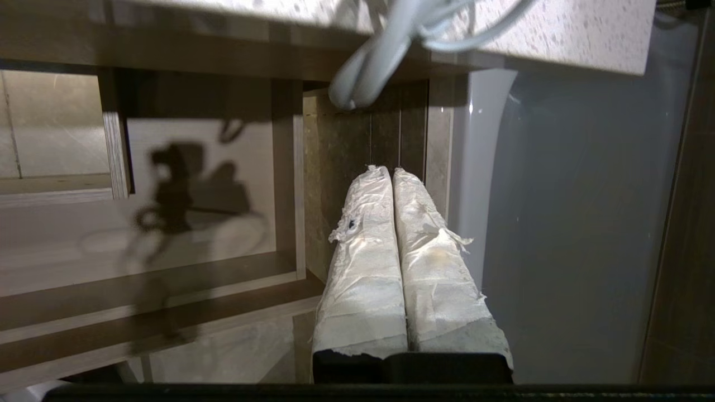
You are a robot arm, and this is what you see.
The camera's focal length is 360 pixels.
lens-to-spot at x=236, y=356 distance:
1031mm
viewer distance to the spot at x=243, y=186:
696mm
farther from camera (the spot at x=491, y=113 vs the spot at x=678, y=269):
the spot at x=678, y=269
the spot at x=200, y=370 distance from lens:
984mm
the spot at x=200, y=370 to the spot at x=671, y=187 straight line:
1349mm
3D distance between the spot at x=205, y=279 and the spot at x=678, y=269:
1173mm
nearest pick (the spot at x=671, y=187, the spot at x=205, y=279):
the spot at x=205, y=279
